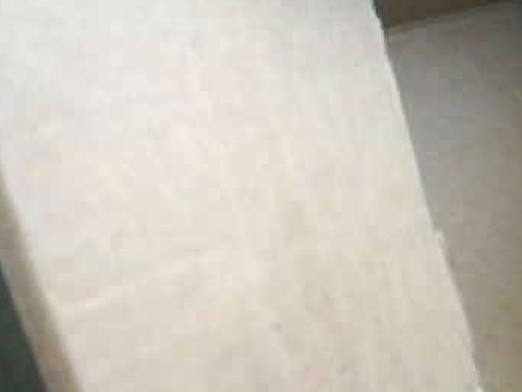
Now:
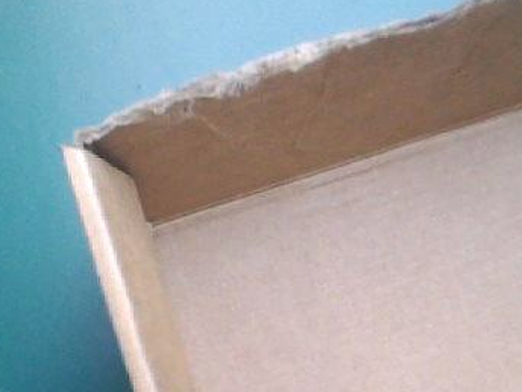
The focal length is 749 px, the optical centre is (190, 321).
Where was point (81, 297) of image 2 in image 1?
out of view
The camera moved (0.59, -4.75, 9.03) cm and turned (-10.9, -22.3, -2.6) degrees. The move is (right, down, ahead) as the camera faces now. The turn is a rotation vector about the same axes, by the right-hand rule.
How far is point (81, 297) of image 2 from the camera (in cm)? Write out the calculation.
Same point in image 1: out of view, so can't triangulate
Depth ≈ 25.2 cm
